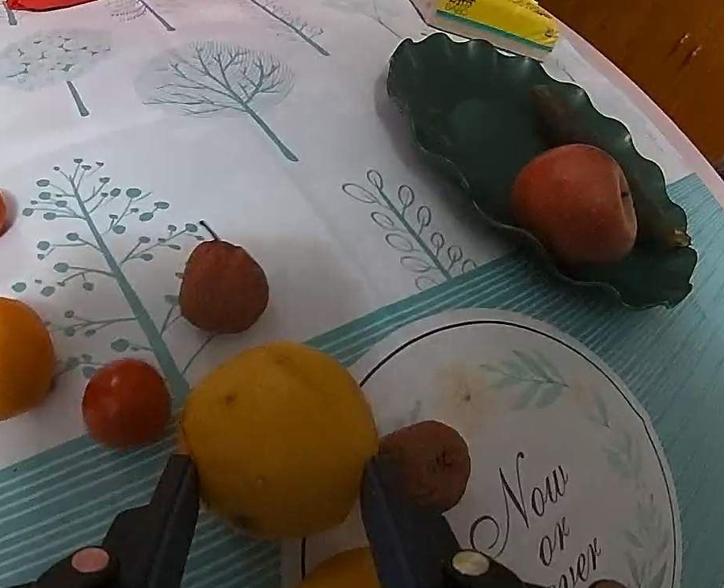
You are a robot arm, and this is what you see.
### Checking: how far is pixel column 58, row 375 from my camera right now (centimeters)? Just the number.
14.1

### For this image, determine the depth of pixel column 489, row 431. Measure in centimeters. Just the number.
18.6

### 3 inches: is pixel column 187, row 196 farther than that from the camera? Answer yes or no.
yes

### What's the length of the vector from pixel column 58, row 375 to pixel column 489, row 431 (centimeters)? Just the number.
16.4

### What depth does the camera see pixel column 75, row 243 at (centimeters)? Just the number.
17.1

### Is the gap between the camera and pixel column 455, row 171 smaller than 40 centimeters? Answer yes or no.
yes

